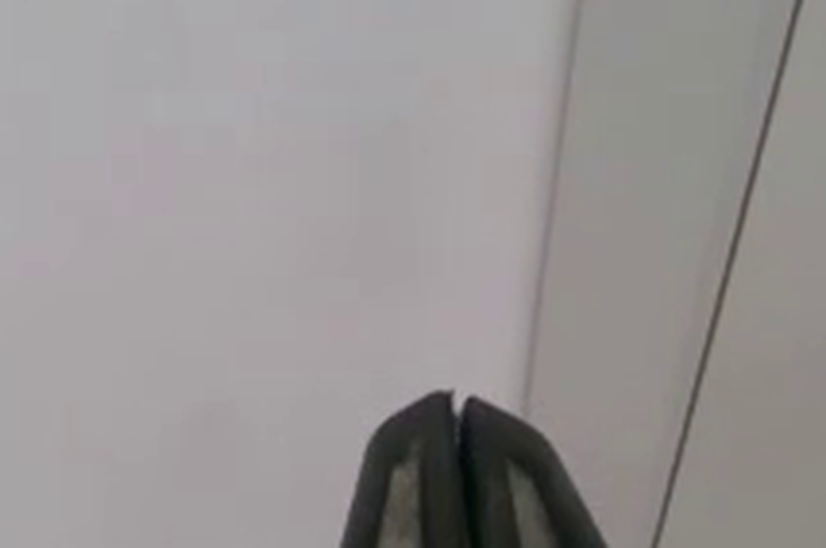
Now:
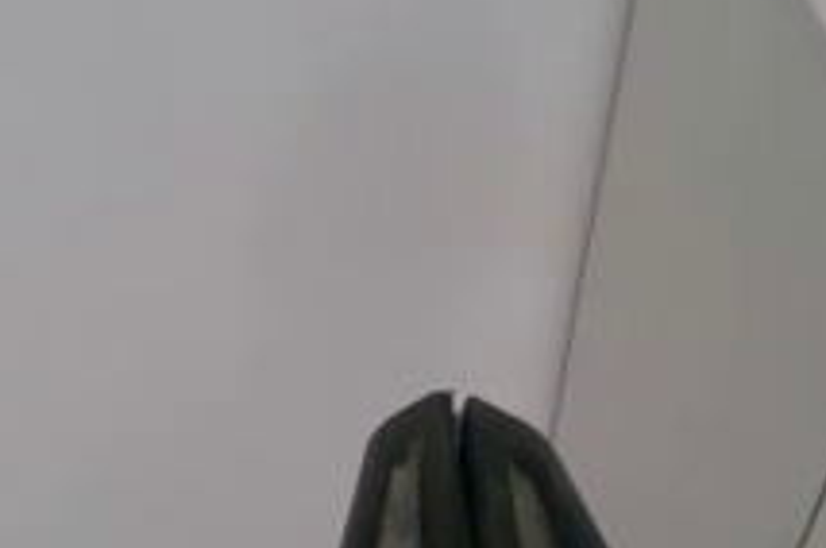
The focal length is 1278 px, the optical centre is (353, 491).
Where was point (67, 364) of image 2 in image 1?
[107, 229]
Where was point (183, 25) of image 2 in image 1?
out of view
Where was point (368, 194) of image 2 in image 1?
[371, 61]
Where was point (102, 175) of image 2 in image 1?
[138, 48]
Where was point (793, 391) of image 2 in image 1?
[714, 150]
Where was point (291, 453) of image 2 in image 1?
[307, 312]
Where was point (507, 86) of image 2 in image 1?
out of view
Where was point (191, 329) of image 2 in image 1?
[216, 193]
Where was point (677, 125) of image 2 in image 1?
out of view
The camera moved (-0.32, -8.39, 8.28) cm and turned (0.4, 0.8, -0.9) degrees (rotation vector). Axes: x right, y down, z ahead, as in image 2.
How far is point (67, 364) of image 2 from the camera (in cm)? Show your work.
Match in image 1: (107, 229)
Lens distortion: small
With the camera's turn undone = (107, 229) rotated by (-0.4, -0.8, 0.9) degrees = (93, 234)
Parallax in y = 234 − 364 = -130 px
Pixels from centre = 234 − 491 = -257 px
Depth = (focal length × move down − pixels from centre × move ahead) ÷ parallax = (1278 × (-8.39) − (-257) × 8.28) ÷ (-130) = (-10722.42 − (-2127.96)) ÷ (-130) = -8594.46 ÷ (-130) = 66.1 cm
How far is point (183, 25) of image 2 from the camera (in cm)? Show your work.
Match in image 1: out of view, so can't triangulate
Estimated depth ≈ 52.9 cm
